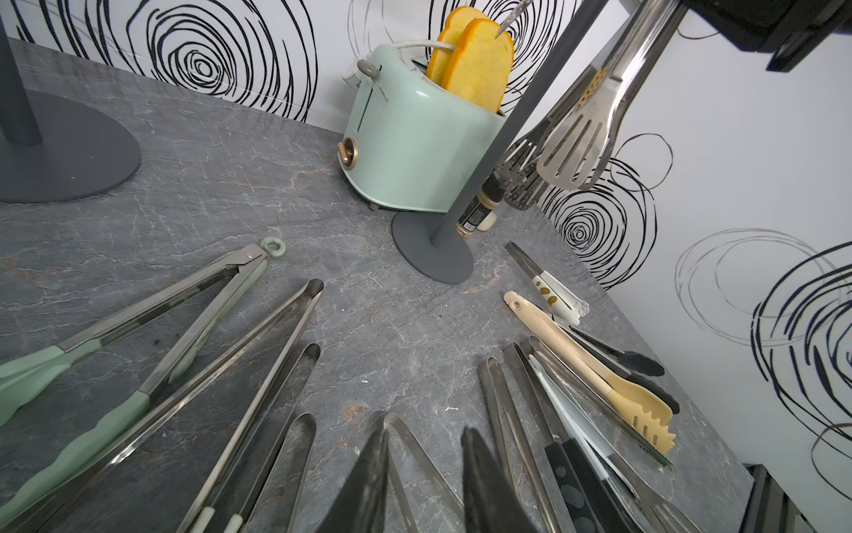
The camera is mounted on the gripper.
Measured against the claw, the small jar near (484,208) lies right.
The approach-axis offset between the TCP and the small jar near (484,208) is 40.0 cm.
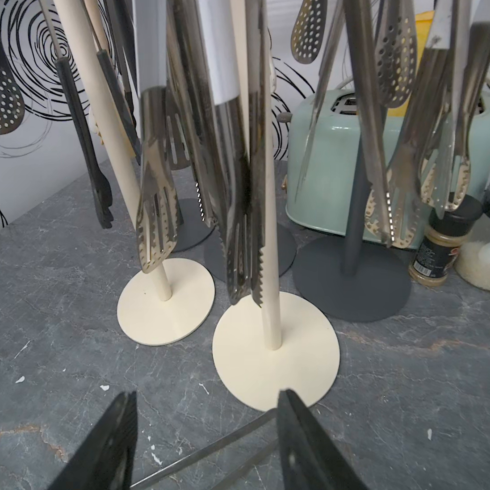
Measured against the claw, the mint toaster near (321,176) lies right.
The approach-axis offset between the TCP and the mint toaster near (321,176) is 32.1 cm.
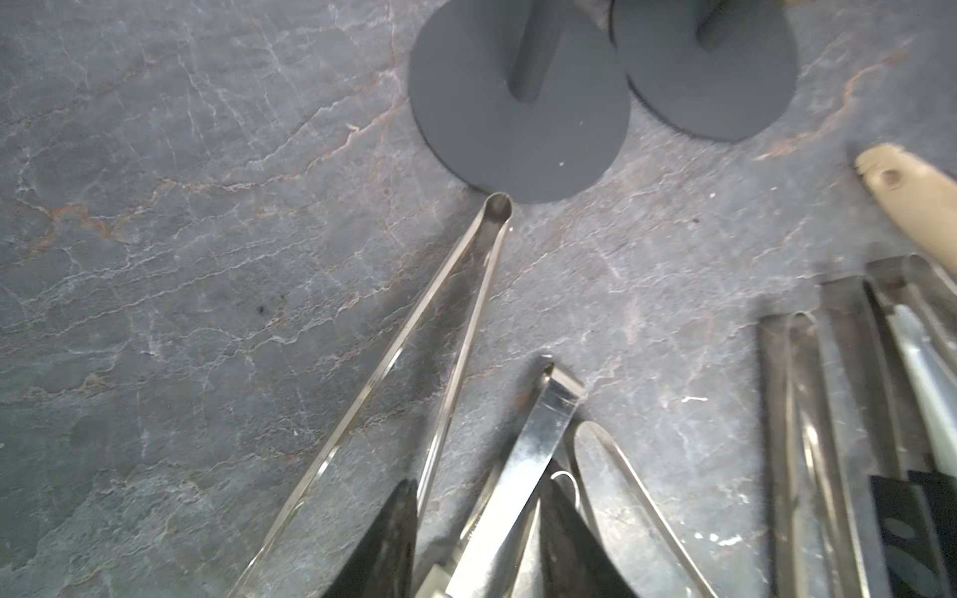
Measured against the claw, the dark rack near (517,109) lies right.
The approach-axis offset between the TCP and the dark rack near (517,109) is 17.4 cm.
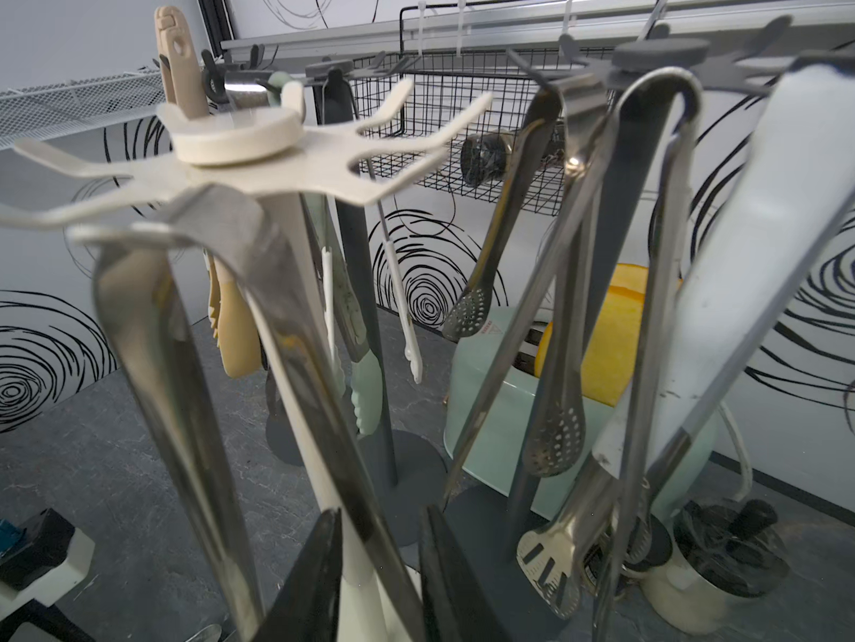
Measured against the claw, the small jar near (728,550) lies right.
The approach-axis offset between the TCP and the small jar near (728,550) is 10.7 cm.
